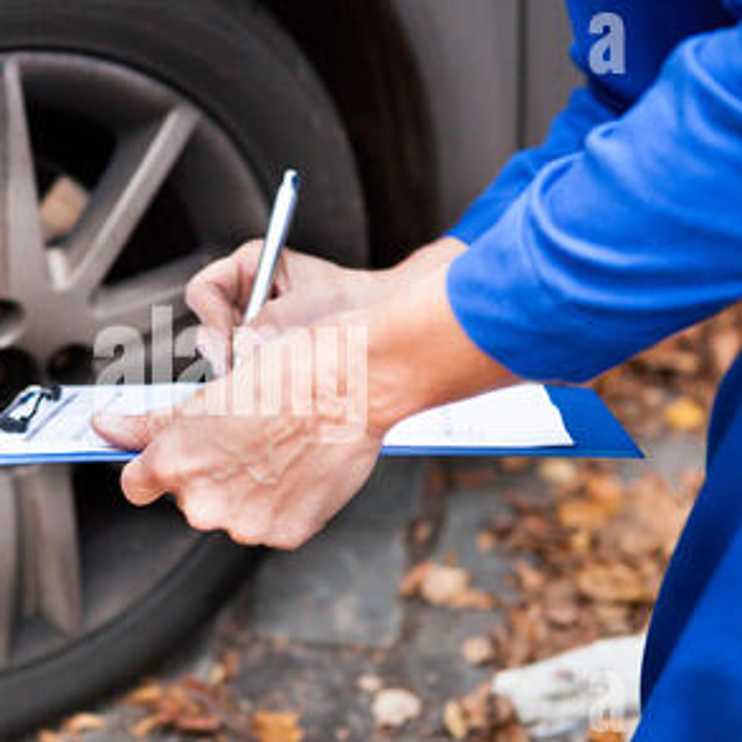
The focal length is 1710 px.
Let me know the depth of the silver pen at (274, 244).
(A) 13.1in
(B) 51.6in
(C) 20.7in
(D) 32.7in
(D) 32.7in
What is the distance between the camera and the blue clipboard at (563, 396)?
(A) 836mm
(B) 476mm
(A) 836mm
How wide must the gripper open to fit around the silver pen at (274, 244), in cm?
0.9cm
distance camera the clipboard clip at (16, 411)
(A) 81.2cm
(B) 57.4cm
(A) 81.2cm
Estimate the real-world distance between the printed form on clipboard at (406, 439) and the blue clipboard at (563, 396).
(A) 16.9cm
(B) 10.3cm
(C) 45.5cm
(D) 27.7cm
(B) 10.3cm
